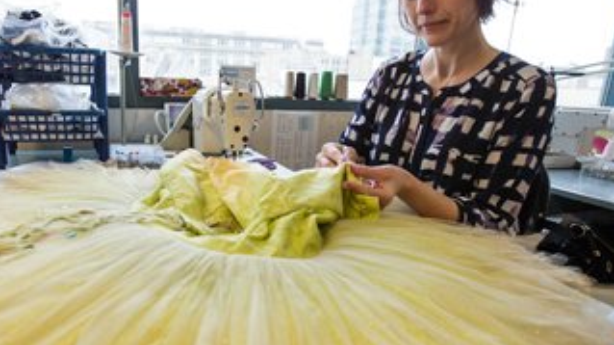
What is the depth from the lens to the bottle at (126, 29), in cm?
189.6
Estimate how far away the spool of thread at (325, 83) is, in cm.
253.3
